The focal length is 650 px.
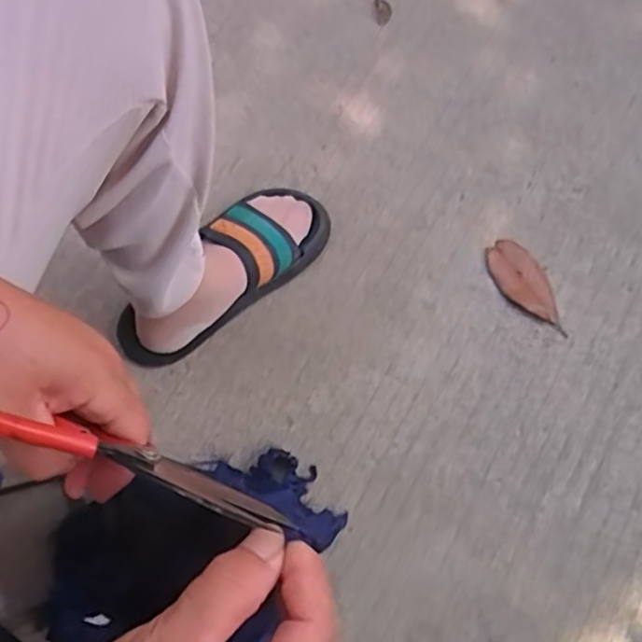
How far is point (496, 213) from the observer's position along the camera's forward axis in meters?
0.809

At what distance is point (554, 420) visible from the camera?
0.730 m

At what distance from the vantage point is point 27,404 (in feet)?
0.923

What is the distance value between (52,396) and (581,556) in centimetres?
59.7

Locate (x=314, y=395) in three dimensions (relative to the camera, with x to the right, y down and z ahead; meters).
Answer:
(-0.007, 0.085, 0.747)

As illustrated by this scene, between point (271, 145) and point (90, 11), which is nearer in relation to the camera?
point (90, 11)

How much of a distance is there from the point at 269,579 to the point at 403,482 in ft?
1.580

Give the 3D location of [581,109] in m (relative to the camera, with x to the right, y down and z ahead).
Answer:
(0.346, -0.281, 0.866)

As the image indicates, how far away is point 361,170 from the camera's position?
2.715ft

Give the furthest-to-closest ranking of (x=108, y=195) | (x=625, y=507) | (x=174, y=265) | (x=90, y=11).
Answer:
(x=625, y=507)
(x=174, y=265)
(x=108, y=195)
(x=90, y=11)

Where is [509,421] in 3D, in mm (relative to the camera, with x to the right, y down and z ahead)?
(211, 113, 733)

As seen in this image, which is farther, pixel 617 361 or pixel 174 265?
pixel 617 361

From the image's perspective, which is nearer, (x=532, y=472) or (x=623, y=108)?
(x=532, y=472)

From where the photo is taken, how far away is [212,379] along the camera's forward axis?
750 millimetres

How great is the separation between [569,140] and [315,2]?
408 millimetres

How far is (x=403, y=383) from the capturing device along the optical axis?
751mm

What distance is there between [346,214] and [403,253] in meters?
0.086

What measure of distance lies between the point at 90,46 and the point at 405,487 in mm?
540

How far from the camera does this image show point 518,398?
0.739 meters

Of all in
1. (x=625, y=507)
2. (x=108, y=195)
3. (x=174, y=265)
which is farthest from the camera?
(x=625, y=507)

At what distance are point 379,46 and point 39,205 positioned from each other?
2.158 ft

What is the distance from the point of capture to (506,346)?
765mm

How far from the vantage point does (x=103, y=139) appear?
382 mm
